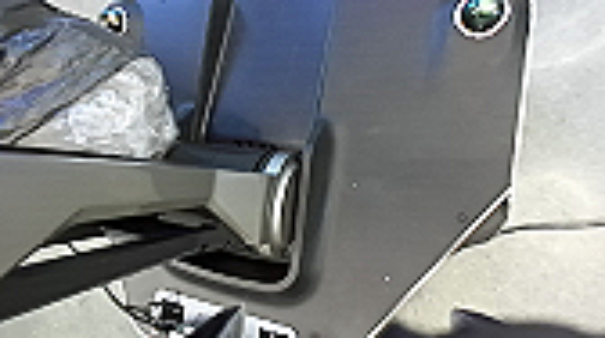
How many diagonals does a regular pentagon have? A regular pentagon has five diagonals.
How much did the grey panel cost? I can't tell the panel's price from a photo.
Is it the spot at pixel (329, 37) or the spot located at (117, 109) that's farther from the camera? the spot at pixel (329, 37)
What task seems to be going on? It isn't clear, but the camera seems to be held close over a grey panel outdoors, perhaps to inspect or handle something there.
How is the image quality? The image is blurry and low in resolution, with bright, sunny lighting.
